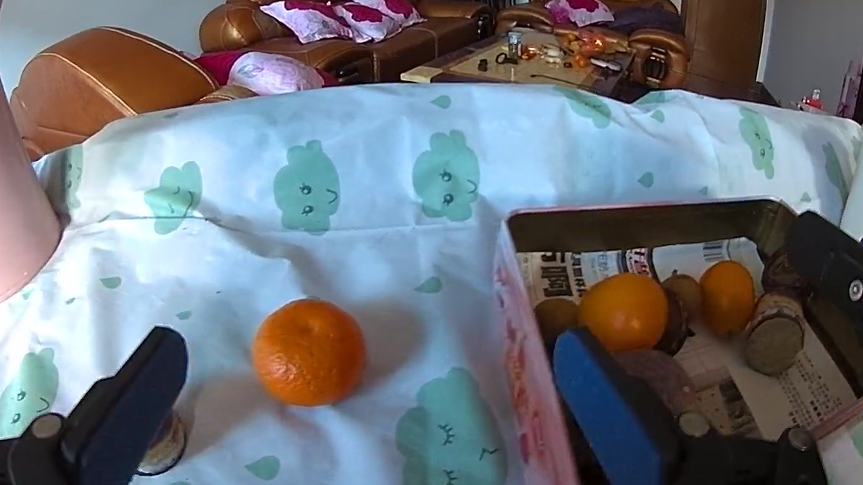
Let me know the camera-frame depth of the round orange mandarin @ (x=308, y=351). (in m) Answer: roughly 0.163 m
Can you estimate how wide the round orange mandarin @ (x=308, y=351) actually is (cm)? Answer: roughly 4.6 cm
